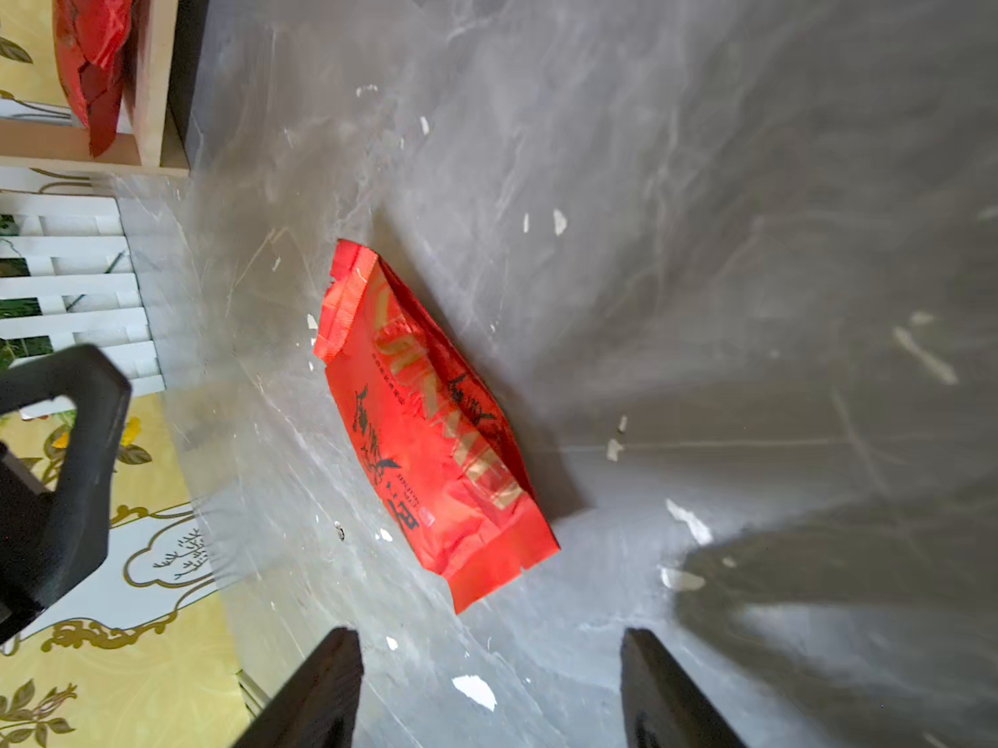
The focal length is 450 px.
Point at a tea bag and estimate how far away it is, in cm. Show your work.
Pixel: (424, 439)
Opposite edges: (333, 281), (517, 577)
Apparent size = sqrt((517 - 333)^2 + (577 - 281)^2) = 349 px
Physical size: about 10.3 cm
Depth = focal length * physical size / apparent size = 450 * 10.3 / 349 = 13.3 cm
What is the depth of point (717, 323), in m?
0.083
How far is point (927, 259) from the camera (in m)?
0.062
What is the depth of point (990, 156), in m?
0.056
